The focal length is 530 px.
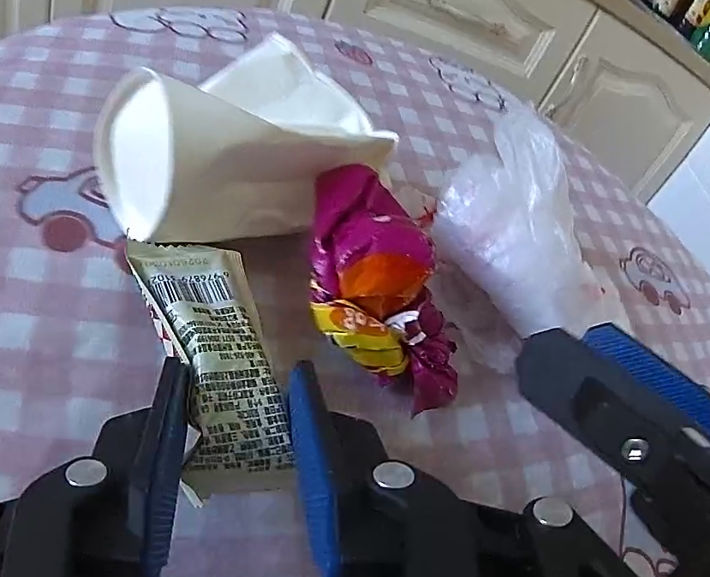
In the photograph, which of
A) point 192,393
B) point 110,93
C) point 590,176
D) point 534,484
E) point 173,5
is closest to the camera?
point 192,393

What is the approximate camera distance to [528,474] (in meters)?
0.172

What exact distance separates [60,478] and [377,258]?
0.096 meters

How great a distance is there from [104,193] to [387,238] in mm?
98

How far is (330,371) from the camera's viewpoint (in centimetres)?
16.4

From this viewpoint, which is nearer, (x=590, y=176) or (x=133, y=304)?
(x=133, y=304)

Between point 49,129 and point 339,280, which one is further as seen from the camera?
point 49,129

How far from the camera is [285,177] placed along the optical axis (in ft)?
0.520

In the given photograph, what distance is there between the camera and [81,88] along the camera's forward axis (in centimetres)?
19.2

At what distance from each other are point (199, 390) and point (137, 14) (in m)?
0.228

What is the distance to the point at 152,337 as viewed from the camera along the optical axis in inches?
5.69

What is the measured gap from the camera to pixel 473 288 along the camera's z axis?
0.211 metres

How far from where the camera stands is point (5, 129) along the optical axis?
16.3 cm

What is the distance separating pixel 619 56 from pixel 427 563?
0.940 m

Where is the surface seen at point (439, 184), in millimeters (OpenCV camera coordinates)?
(42, -49, 251)

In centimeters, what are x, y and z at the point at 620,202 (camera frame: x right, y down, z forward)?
(18.7, -5.4, 33.1)

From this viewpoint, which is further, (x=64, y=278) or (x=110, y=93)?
(x=110, y=93)

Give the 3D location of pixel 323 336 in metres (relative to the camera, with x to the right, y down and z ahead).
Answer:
(-0.010, 0.015, 0.170)

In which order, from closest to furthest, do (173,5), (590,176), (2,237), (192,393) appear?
1. (192,393)
2. (2,237)
3. (590,176)
4. (173,5)

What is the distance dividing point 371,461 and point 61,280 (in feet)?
0.353

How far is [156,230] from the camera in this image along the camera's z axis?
0.144 metres

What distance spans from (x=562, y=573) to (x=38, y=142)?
0.666 feet

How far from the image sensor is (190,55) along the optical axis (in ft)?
0.766
